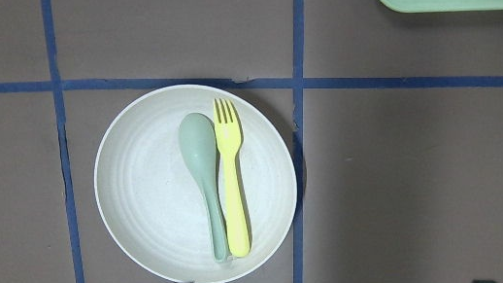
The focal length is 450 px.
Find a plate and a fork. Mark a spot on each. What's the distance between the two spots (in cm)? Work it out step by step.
Plate: at (148, 194), depth ≈ 46.5 cm
Fork: at (227, 128), depth ≈ 43.2 cm
Difference across the image ≈ 10.8 cm
Depth difference = 46.5 - 43.2 = 3.3 cm
Total distance = sqrt(difference across the image^2 + depth difference^2) = sqrt(10.8^2 + 3.3^2) = 11.3 cm
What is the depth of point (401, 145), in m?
0.438
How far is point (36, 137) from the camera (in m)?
0.459
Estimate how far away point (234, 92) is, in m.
0.438
